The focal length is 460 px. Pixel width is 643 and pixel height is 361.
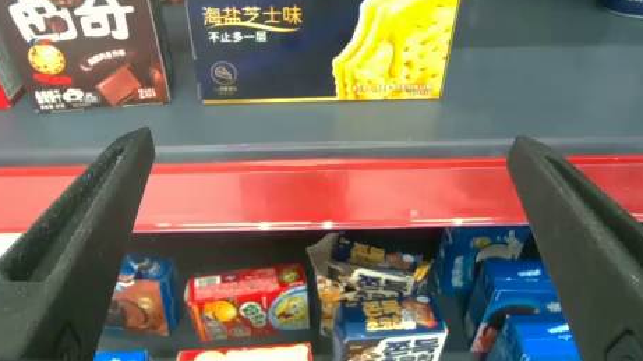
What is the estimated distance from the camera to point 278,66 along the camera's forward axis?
0.949 feet

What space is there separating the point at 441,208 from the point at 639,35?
0.968ft

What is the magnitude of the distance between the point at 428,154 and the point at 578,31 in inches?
9.85

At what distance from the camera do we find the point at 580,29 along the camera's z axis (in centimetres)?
42.3

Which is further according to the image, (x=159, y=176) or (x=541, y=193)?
(x=159, y=176)

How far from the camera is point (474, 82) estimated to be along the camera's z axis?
33.6 centimetres

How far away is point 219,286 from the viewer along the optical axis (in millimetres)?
554

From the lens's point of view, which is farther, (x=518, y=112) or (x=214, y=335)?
(x=214, y=335)

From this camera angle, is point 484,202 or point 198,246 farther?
point 198,246

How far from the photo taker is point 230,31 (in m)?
0.272

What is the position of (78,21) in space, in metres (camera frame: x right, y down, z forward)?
(-0.142, -0.093, 0.259)

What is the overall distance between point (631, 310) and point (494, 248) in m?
0.550

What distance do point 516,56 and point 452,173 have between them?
16.2cm

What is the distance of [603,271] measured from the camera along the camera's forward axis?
0.292 ft

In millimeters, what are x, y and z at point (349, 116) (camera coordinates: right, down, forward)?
(17, -42, 297)

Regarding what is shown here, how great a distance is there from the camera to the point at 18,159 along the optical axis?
261 mm

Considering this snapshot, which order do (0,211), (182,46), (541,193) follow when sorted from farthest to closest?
(182,46) → (0,211) → (541,193)

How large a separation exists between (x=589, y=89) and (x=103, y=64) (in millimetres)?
330

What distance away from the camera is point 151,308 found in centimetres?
56.6

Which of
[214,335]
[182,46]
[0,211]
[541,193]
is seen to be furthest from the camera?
[214,335]

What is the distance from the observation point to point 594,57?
379mm

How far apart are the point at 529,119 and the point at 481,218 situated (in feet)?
0.247

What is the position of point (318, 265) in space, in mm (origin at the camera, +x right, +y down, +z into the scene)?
(-4, 98, 535)
